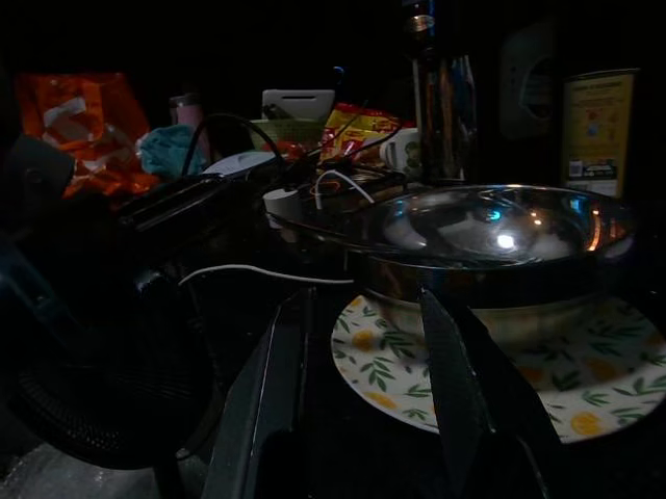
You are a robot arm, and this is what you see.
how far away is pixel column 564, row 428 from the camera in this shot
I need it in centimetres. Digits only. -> 18
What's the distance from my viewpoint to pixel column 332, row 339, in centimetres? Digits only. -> 27
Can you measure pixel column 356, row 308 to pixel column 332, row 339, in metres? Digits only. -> 0.04
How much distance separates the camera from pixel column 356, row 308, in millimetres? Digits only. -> 308
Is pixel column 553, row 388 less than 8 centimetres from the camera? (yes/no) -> no
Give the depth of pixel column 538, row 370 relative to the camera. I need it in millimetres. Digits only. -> 222
